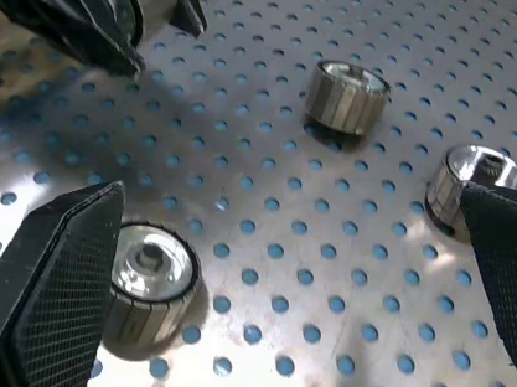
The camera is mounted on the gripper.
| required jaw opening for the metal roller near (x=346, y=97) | 34 millimeters |
